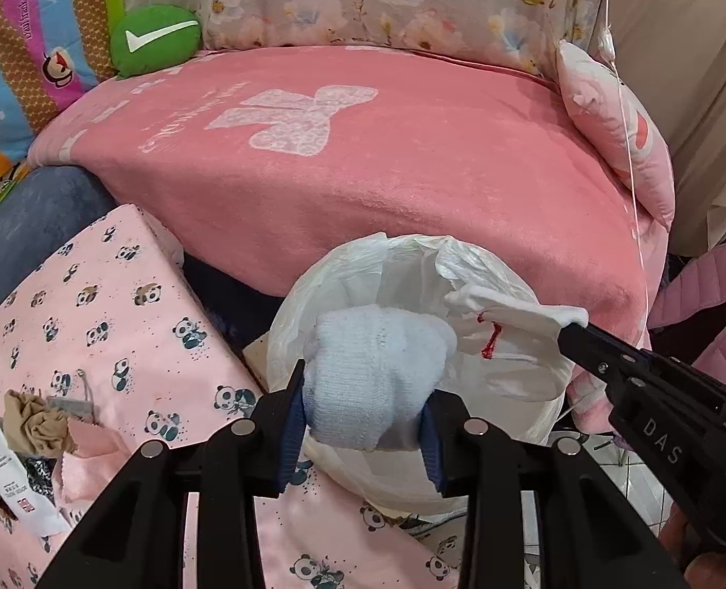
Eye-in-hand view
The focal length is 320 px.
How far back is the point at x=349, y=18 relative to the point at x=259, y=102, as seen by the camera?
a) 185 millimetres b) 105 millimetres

a)

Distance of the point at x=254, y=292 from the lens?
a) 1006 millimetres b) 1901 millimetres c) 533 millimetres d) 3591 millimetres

c)

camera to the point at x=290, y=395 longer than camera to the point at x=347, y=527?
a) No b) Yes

a)

